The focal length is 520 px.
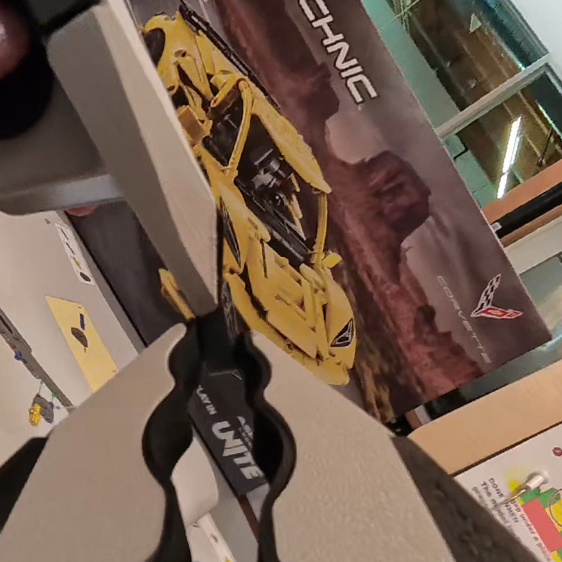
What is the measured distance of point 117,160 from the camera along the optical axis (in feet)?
0.382

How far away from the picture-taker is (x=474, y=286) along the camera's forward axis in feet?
1.269

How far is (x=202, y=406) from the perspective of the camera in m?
0.411

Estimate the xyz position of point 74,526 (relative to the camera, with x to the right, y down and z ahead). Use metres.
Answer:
(-0.031, 0.036, 0.068)

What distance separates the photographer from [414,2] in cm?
483.6

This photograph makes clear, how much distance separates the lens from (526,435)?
387mm

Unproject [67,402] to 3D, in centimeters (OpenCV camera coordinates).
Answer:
(-12.4, 7.1, 28.0)

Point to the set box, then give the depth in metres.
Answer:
(332, 145), 0.402 metres

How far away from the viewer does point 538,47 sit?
3.973m

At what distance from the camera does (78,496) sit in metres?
0.074

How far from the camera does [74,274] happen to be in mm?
385
